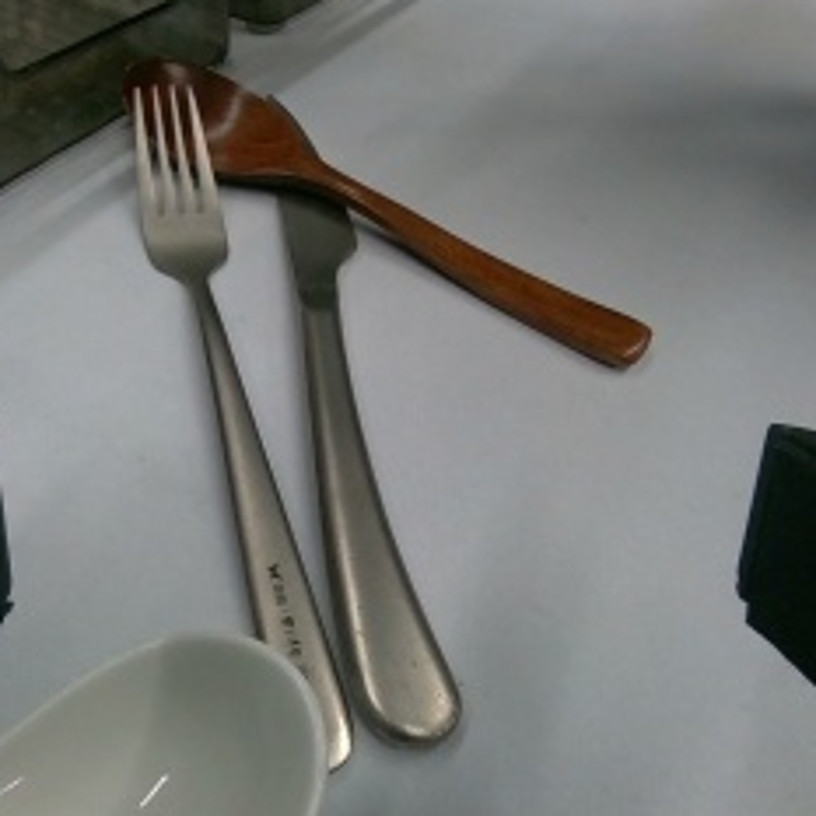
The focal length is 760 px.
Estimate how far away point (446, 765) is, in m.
0.132
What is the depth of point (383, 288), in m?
0.217
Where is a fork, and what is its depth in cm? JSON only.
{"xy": [183, 229], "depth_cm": 22.0}
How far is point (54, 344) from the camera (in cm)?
19.2
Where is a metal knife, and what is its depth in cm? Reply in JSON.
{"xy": [400, 677], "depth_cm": 13.7}
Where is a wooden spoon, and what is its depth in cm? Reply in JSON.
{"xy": [260, 145], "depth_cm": 24.0}
